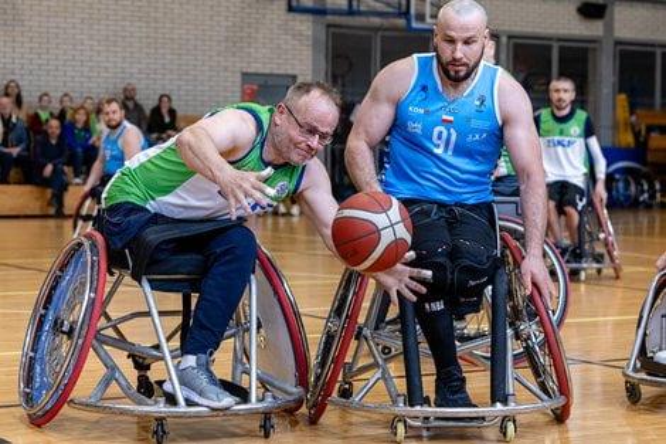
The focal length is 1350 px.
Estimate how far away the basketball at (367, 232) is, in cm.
412.1
